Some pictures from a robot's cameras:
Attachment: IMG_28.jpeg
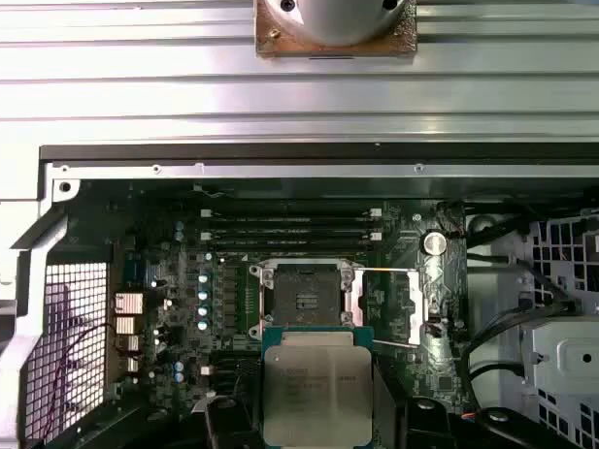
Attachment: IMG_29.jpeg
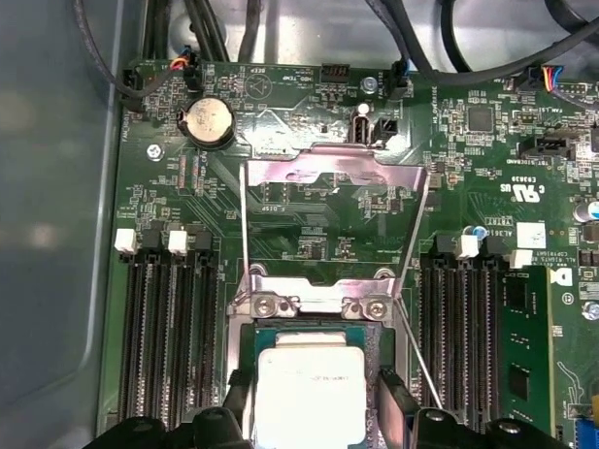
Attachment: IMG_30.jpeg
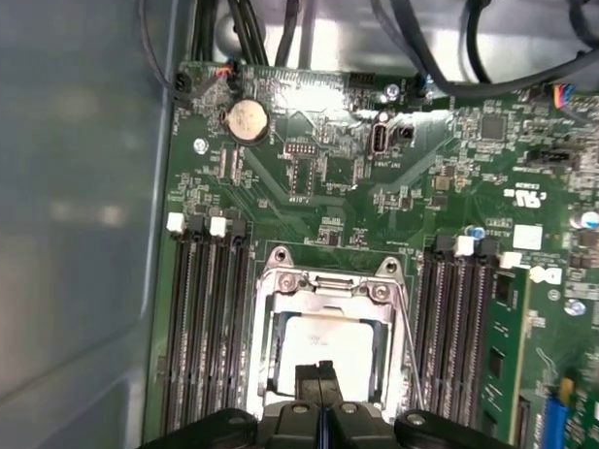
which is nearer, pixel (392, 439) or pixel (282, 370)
pixel (392, 439)
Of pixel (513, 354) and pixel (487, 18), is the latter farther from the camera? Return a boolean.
True
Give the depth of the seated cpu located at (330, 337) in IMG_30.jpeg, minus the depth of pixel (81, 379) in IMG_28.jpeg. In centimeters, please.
-8.5
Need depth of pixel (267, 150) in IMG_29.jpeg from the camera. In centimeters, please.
17.2
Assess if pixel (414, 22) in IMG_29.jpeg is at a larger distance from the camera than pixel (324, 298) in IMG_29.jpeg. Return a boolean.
True
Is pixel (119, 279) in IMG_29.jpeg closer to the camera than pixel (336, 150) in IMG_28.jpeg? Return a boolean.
True
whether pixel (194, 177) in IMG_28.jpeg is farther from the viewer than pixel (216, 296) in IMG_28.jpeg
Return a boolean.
False
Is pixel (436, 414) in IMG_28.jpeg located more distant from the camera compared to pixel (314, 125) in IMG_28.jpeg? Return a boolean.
False
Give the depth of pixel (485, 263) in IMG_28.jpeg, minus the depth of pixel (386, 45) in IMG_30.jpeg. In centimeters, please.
15.2
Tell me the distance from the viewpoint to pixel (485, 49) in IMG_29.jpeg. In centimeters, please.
19.5
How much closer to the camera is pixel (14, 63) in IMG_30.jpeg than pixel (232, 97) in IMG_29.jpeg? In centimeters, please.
7.8
